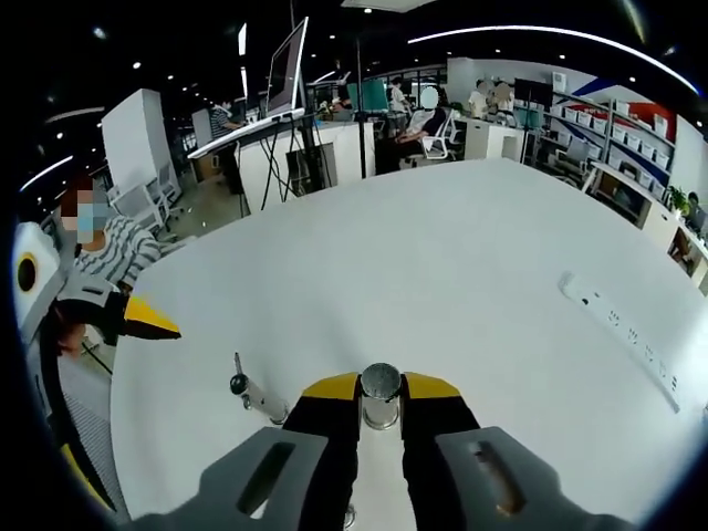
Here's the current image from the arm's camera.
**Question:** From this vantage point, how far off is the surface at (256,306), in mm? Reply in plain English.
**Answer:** The camera sees the surface at (256,306) at a depth of 226 mm.

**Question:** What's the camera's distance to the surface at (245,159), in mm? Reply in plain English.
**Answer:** From the viewpoint of this photo, the surface at (245,159) is 1492 mm away.

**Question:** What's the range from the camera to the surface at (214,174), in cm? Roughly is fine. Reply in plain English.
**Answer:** The surface at (214,174) sits 343 cm from the camera.

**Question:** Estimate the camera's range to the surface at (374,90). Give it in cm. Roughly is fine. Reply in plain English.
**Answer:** The distance from the camera to the surface at (374,90) is 125 cm.

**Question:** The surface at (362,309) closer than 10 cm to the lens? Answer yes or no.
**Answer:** No

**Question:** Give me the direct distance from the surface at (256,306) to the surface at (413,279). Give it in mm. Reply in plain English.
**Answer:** The actual distance between the surface at (256,306) and the surface at (413,279) is close to 170 mm.

